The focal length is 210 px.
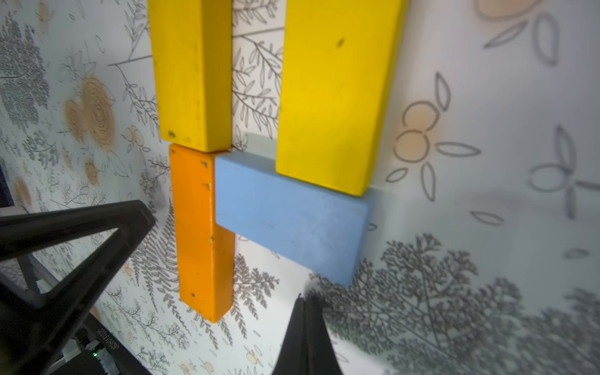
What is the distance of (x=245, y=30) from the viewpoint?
8.1 centimetres

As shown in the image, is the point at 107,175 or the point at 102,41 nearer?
the point at 102,41

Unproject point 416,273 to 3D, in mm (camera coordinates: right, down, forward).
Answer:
(39, 27, 73)

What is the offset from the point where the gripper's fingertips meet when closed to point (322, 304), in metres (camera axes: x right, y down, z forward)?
(0.009, -0.002, -0.001)

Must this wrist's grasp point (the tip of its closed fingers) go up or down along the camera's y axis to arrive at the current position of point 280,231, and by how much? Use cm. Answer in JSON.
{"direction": "up", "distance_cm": 3.6}

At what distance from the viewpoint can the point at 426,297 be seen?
0.239ft

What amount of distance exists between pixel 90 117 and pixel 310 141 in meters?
0.186

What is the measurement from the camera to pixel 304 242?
72 millimetres

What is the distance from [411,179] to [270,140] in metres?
0.054

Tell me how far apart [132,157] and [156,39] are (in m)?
0.086

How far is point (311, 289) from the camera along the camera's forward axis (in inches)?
3.77

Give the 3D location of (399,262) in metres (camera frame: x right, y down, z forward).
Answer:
(0.034, 0.024, 0.074)

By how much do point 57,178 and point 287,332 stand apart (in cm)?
29.1

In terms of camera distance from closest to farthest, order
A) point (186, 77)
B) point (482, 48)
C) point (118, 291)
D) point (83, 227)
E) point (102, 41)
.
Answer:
1. point (482, 48)
2. point (186, 77)
3. point (83, 227)
4. point (102, 41)
5. point (118, 291)

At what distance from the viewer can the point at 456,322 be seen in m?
0.070

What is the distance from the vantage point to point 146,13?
0.103 meters

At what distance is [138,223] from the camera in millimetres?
119

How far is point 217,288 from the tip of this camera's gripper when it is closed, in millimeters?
47

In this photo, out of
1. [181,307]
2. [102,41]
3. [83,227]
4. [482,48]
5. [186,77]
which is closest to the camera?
[482,48]

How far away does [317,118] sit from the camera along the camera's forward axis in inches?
2.40

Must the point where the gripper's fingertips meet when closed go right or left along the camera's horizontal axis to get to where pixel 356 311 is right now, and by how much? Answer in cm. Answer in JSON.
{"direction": "right", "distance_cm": 2.2}

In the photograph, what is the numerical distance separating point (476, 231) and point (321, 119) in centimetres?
5.5

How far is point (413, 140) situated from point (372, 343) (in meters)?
0.077

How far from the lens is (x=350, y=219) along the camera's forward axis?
0.062 metres

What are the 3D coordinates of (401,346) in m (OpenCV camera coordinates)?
(0.038, 0.057, 0.082)

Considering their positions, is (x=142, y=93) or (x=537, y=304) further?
(x=142, y=93)

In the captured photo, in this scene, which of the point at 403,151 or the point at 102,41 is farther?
the point at 102,41
